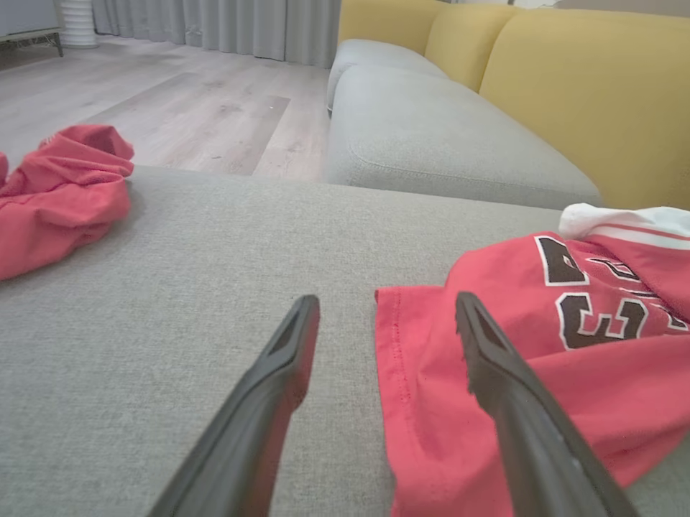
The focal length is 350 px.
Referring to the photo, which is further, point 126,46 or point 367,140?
point 126,46

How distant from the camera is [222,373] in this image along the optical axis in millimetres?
198

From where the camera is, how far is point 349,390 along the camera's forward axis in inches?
7.66

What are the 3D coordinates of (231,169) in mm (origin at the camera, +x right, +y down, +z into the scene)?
(-399, -316, 1316)

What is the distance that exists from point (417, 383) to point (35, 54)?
3.268 metres

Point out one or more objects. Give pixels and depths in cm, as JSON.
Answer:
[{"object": "yellow backrest", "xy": [644, 94], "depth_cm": 64.7}]

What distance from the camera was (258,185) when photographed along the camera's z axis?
16.01 inches

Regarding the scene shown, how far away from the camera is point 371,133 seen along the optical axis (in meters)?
0.706

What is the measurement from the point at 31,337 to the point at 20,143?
1.488 meters

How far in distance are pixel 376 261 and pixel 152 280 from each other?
0.532 feet

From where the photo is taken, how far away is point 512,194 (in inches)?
24.97

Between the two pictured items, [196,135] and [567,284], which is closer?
[567,284]

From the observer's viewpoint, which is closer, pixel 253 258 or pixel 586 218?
pixel 253 258

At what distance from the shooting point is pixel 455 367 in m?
0.177

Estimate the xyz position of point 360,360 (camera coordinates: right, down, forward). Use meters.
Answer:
(0.009, 0.062, 0.211)

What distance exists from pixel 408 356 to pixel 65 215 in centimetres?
24.7

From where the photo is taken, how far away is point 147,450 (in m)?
0.166

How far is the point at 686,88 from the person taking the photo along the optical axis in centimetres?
56.1
